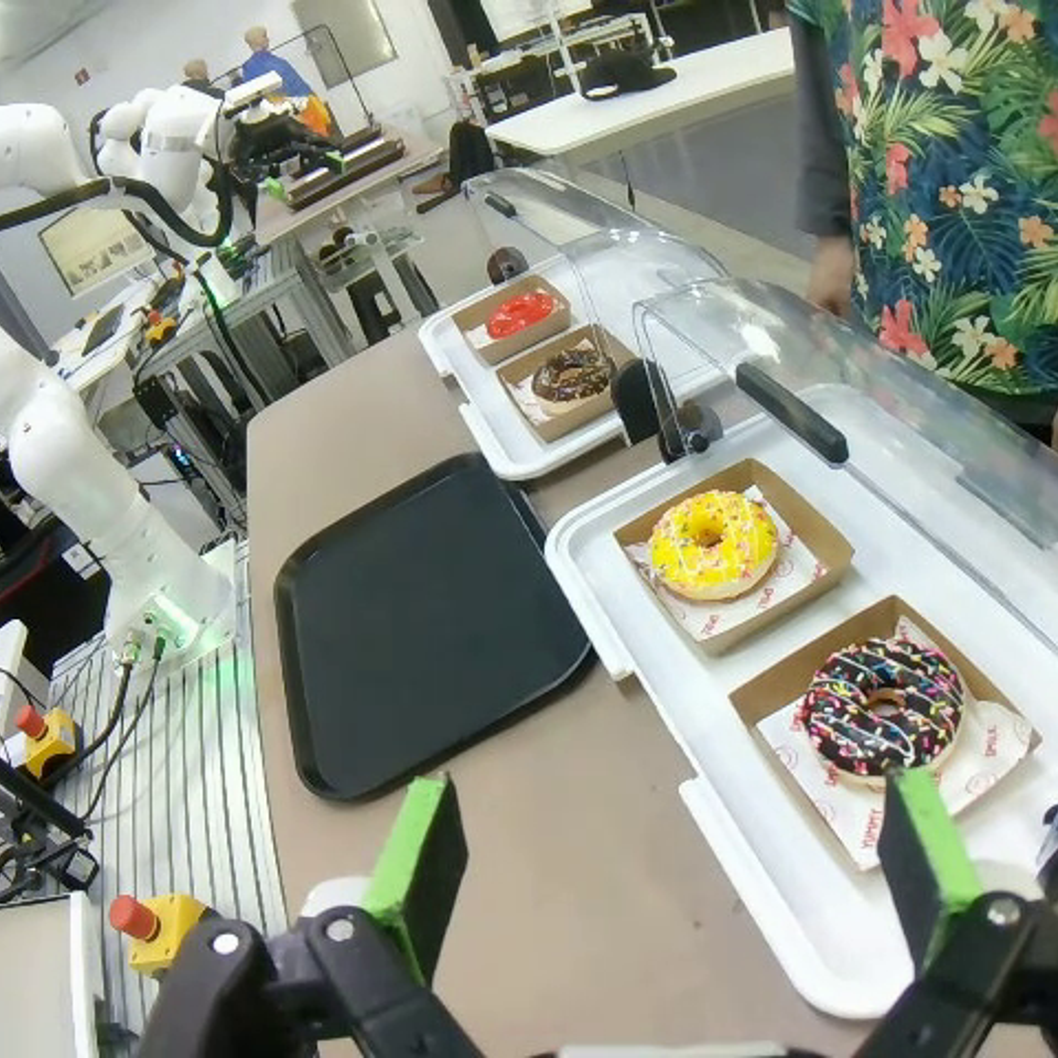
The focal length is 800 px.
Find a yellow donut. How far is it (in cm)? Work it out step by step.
Pixel: (715, 541)
Endpoints: (651, 546), (776, 546)
Span in the image = 776 - 651 = 125 px
Real span ≈ 9.2 cm
Distance = focal length · real span / span in the image = 800 · 9.2 / 125 = 58.9 cm
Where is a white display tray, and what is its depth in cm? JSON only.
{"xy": [827, 920], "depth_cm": 38.4}
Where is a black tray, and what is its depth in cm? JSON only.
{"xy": [426, 622], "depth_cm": 65.3}
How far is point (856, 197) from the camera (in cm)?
69.3
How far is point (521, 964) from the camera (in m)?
0.423
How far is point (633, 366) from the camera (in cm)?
68.8
